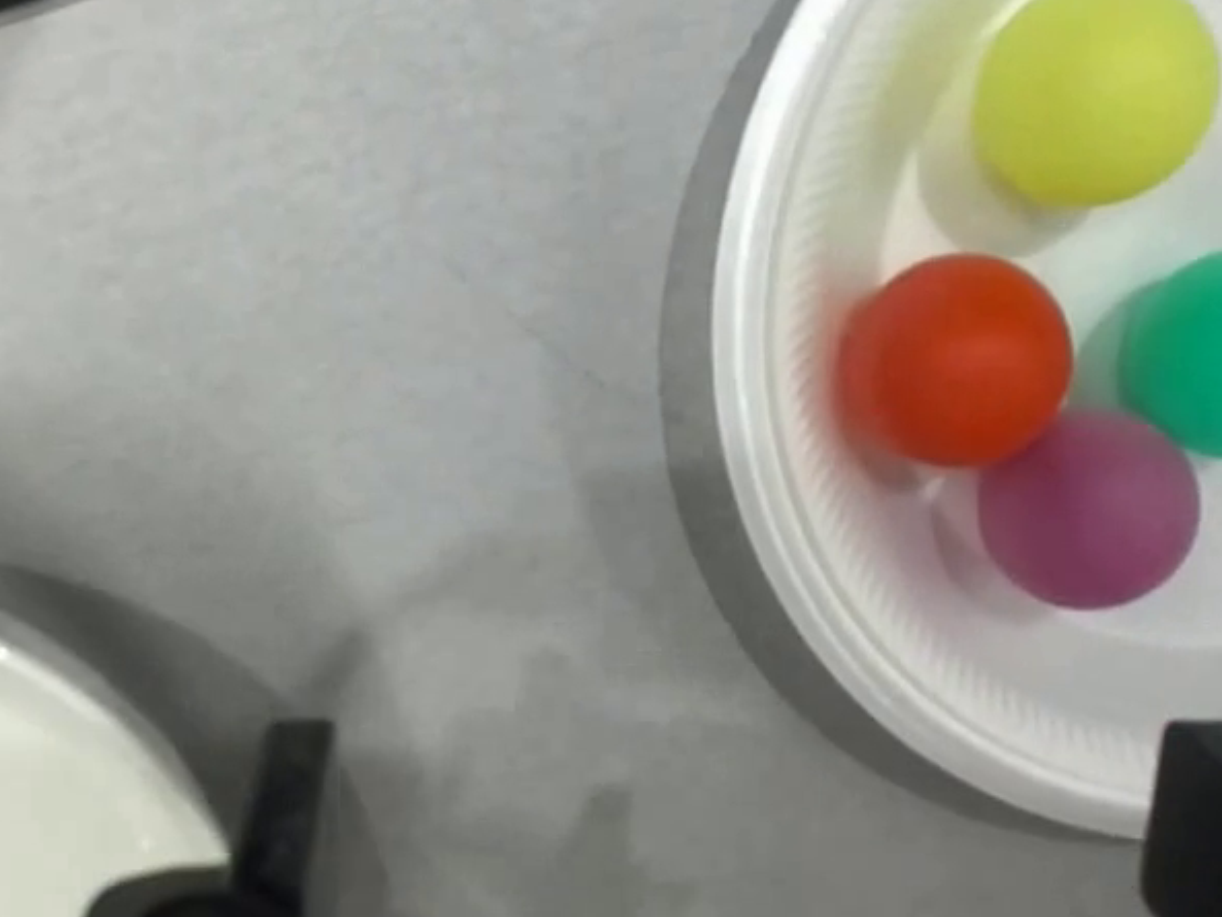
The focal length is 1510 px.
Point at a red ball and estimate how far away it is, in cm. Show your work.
Location: (957, 343)
Opposite edges: (837, 361), (1072, 361)
Apparent span = 1072 - 837 = 235 px
Actual span ~ 4.1 cm
Distance = focal length * actual span / apparent span = 1510 * 4.1 / 235 = 26.3 cm
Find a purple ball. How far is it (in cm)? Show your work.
Location: (1093, 497)
Opposite edges: (1009, 576), (1177, 450)
Apparent span = sqrt((1177 - 1009)**2 + (576 - 450)**2) = 210 px
Actual span ~ 3.6 cm
Distance = focal length * actual span / apparent span = 1510 * 3.6 / 210 = 25.9 cm
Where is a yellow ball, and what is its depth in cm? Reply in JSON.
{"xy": [1093, 106], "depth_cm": 26.4}
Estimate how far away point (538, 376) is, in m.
0.304
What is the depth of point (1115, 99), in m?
0.262
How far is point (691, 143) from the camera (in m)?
0.292
